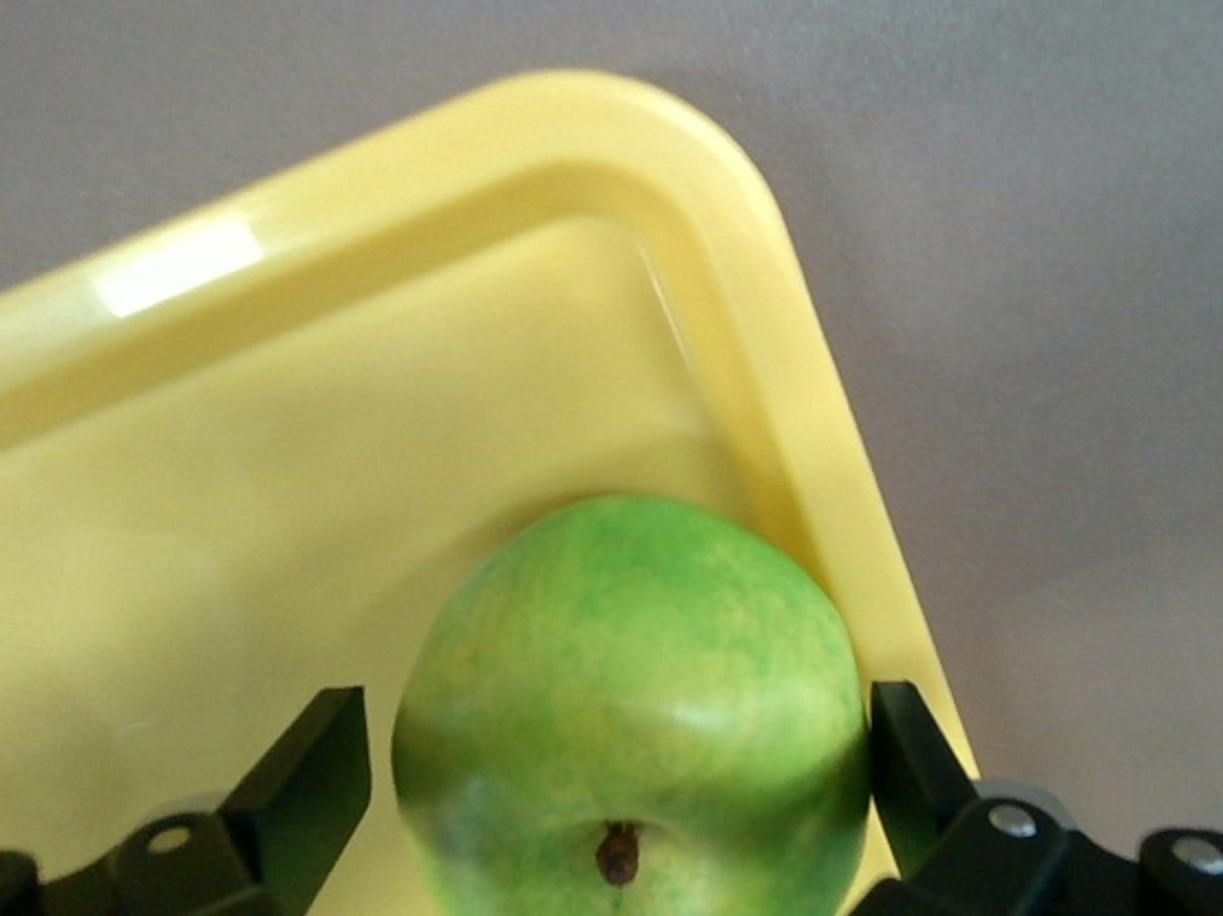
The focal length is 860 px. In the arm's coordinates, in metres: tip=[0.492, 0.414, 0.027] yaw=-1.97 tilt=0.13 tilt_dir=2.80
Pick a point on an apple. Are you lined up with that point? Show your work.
Apple: pixel (630, 738)
Where the gripper would land: (619, 700)
Error right in the picture ≈ 0.004 m
Error up in the picture ≈ 0.022 m (measured parallel to the ground, though from here the point appears below the landing spot)
Picture right, in the arm's axes = (cos(yaw), sin(yaw)) = (cos(-1.97), sin(-1.97)) = (-0.389, -0.921)
Picture up, in the arm's axes = (-sin(yaw), cos(yaw)) = (0.921, -0.389)
Move = error right * picture right + error up * picture up = 0.004 * (-0.389, -0.921) + 0.022 * (0.921, -0.389) = (0.019, -0.012) m
New position = tip + move = (0.492, 0.414) + (0.019, -0.012) = (0.511, 0.402) m
Distance to move = sqrt(0.019^2 + (-0.012)^2) = 0.022 m
Lined up (within 0.02 m)? 0.022 >= 0.02, so no
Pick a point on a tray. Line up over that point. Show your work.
Tray: pixel (261, 424)
Where the gripper would land: (619, 700)
Error right in the picture ≈ -0.073 m
Error up in the picture ≈ 0.050 m
Picture right, in the arm's axes = (cos(yaw), sin(yaw)) = (cos(-1.97), sin(-1.97)) = (-0.389, -0.921)
Picture up, in the arm's axes = (-sin(yaw), cos(yaw)) = (0.921, -0.389)
Move = error right * picture right + error up * picture up = -0.073 * (-0.389, -0.921) + 0.050 * (0.921, -0.389) = (0.074, 0.048) m
New position = tip + move = (0.492, 0.414) + (0.074, 0.048) = (0.566, 0.462) m
Distance to move = sqrt(0.074^2 + 0.048^2) = 0.088 m
Lined up before the move (within 0.02 m)? 0.088 >= 0.02, so no
